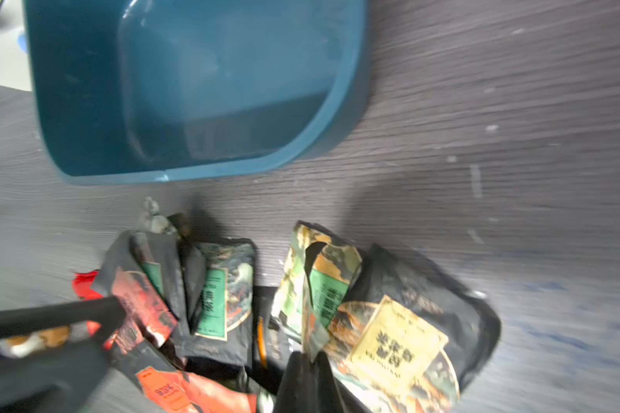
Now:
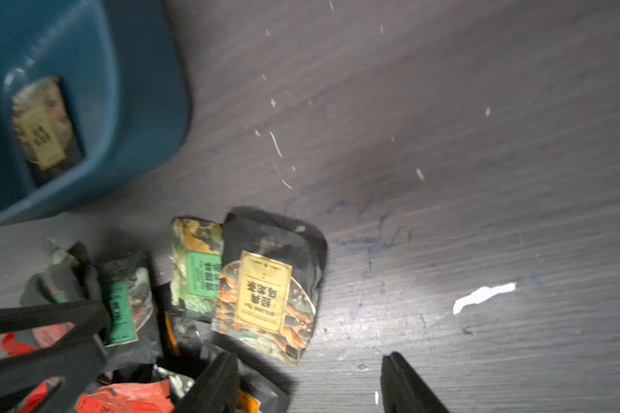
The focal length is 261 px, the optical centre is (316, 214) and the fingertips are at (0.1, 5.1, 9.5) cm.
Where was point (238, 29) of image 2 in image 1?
[469, 15]
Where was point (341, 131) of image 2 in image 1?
[592, 197]
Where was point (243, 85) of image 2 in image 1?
[452, 92]
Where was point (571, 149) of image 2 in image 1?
out of view
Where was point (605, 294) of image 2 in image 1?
out of view
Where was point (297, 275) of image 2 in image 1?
[450, 350]
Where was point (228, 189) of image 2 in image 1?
[384, 213]
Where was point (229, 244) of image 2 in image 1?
[370, 283]
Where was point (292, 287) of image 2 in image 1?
[437, 359]
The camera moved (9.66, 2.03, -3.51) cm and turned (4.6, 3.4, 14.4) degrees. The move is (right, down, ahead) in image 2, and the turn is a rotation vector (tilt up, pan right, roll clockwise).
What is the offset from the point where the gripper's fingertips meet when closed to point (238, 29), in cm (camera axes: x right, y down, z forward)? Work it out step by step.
Same point in image 1: (469, 15)
Lens distortion: small
Corrected for the turn = (469, 15) rotated by (-4.6, -3.4, -14.4) degrees = (394, 24)
Parallax in x = 394 - 238 = 156 px
Pixels from centre = 394 - 316 = 78 px
Depth = (focal length * move right - pixels from centre * move ahead) / parallax = (261 * 9.66 - 78 * (-3.51)) / 156 = (2521.26 - (-273.78)) / 156 = 2795.04 / 156 = 17.9 cm
Right of the camera ≈ -5.3 cm
Down from the camera ≈ -11.9 cm
Offset = (right, down, depth) - fingertips = (-5.3, -11.9, 17.9) - (0.1, 5.1, 9.5) = (-5.4, -17.0, 8.4) cm
Between the fingers? no
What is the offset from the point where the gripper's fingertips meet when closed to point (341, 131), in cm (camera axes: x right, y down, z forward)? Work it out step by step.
Same point in image 1: (592, 197)
Lens distortion: small
Corrected for the turn = (592, 197) rotated by (-4.6, -3.4, -14.4) degrees = (549, 157)
Parallax in x = 549 - 341 = 208 px
Pixels from centre = 549 - 316 = 233 px
Depth = (focal length * move right - pixels from centre * move ahead) / parallax = (261 * 9.66 - 233 * (-3.51)) / 208 = (2521.26 - (-817.83)) / 208 = 3339.09 / 208 = 16.1 cm
Right of the camera ≈ 1.5 cm
Down from the camera ≈ -4.8 cm
Offset = (right, down, depth) - fingertips = (1.5, -4.8, 16.1) - (0.1, 5.1, 9.5) = (1.4, -9.9, 6.6) cm
Between the fingers? no
